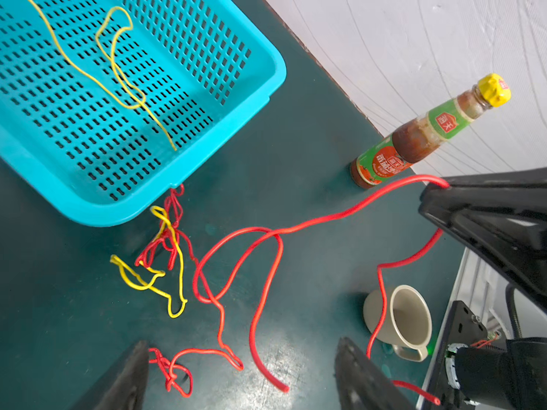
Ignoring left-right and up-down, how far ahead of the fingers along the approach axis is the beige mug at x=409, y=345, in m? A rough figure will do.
Around 0.13 m.

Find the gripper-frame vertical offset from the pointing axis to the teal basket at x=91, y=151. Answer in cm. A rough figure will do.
Up by 2 cm.

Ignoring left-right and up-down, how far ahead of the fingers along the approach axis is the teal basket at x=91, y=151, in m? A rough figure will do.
Around 0.21 m.

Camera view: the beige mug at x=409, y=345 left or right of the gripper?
Right.

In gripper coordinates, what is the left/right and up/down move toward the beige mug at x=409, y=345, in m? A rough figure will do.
Right by 0.19 m, down by 0.16 m.

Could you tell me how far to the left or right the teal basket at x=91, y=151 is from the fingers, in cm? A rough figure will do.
Left by 16 cm.

